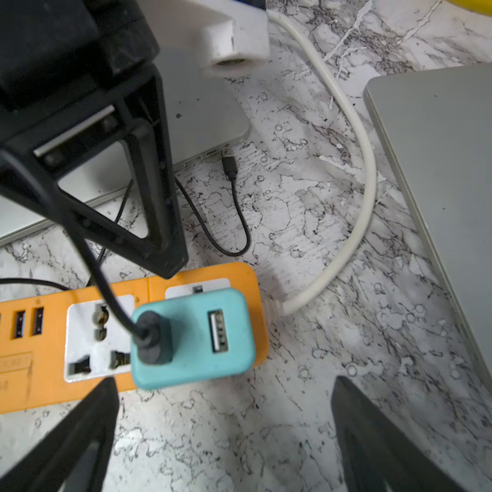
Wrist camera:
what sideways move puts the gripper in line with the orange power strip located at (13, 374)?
left by 10 centimeters

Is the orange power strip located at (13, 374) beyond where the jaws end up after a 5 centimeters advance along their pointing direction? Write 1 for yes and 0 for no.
0

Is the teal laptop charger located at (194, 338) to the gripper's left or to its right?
left

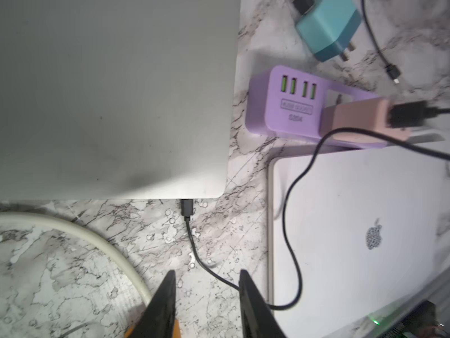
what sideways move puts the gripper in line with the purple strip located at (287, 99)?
right by 7 centimeters

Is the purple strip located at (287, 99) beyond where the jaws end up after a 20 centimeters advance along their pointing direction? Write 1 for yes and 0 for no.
0

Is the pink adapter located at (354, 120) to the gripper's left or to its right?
right

